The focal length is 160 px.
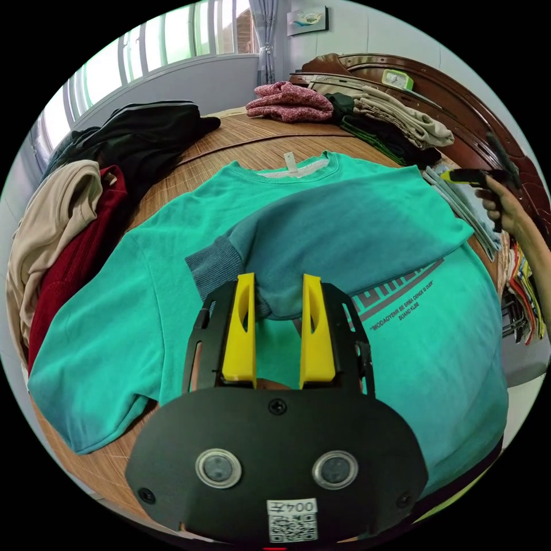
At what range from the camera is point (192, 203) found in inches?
9.01

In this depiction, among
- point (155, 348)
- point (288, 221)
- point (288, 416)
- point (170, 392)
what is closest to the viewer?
point (288, 416)

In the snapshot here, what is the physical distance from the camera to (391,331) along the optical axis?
145 mm

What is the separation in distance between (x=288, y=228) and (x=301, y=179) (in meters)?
0.138

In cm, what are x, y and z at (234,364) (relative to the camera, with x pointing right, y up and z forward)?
(-1.9, -3.8, 6.5)

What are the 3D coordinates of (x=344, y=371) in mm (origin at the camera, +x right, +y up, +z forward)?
(30, -41, 62)

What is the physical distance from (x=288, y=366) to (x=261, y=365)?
0.081 feet

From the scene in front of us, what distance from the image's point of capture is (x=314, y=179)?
0.259m

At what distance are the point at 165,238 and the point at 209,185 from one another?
0.126 metres

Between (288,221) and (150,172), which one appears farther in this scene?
(150,172)

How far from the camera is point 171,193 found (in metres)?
0.262

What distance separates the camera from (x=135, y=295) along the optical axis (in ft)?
0.522

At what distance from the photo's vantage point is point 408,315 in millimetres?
152

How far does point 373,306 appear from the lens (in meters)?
0.159

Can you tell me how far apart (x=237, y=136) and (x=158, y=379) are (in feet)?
2.010

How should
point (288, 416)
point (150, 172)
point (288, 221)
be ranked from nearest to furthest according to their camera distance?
point (288, 416), point (288, 221), point (150, 172)

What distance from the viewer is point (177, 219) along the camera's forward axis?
21.3cm

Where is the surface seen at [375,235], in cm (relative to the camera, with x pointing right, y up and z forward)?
(13.0, 5.9, 18.7)

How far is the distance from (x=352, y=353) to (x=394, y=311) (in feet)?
0.427

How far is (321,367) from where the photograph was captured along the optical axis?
0.213 ft

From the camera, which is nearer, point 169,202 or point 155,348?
point 155,348

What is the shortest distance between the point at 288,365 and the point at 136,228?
282mm

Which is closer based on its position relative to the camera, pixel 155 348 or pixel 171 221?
pixel 155 348
